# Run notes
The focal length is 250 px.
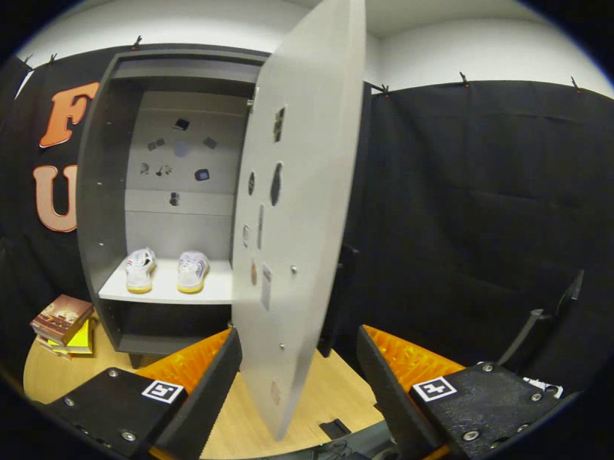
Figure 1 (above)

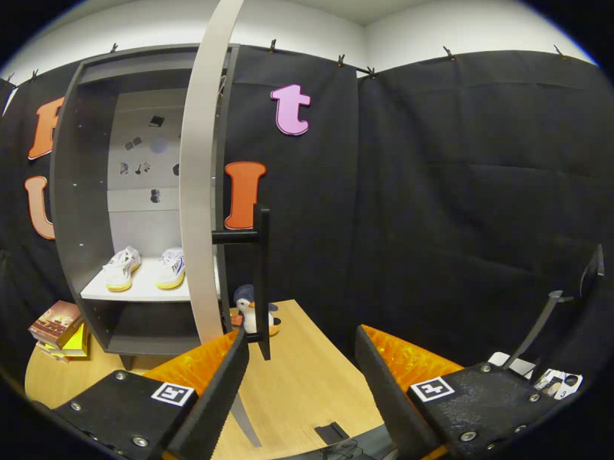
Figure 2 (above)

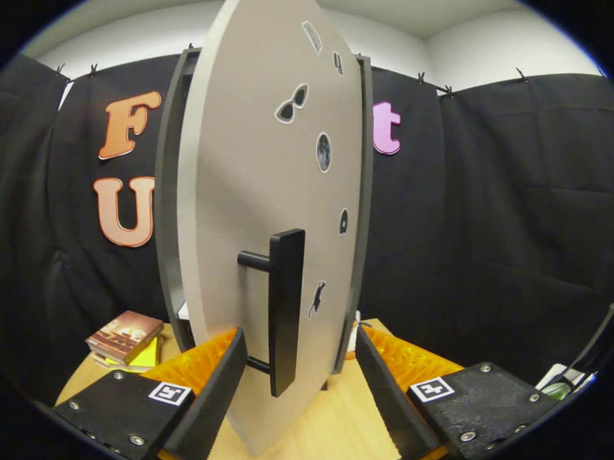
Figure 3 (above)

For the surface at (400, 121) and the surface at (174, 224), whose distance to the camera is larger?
the surface at (400, 121)
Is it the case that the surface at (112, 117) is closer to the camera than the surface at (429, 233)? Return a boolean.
true
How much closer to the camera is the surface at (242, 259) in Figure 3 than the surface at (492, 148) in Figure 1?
0.514 m
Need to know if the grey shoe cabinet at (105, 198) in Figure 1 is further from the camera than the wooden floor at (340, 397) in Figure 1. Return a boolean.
false
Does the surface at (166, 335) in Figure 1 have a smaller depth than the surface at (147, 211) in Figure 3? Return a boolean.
true
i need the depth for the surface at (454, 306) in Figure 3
0.984 m
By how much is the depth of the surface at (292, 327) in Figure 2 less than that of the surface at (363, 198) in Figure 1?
0.425 m
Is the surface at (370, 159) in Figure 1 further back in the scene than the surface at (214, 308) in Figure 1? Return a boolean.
true
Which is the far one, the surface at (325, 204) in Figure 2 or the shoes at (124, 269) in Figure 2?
the surface at (325, 204) in Figure 2
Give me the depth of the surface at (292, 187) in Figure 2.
1.047 m
